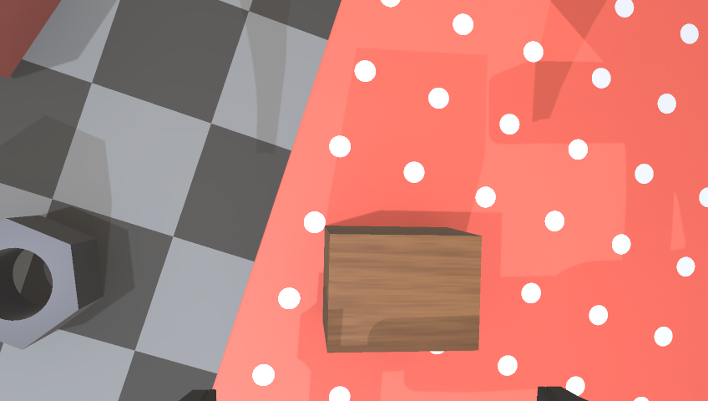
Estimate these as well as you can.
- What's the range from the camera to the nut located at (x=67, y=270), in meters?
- 0.131 m
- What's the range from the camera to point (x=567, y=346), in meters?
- 0.166 m
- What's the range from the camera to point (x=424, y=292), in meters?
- 0.128 m
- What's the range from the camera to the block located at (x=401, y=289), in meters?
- 0.127 m
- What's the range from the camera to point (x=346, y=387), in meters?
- 0.158 m
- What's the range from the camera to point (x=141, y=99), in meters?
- 0.149 m
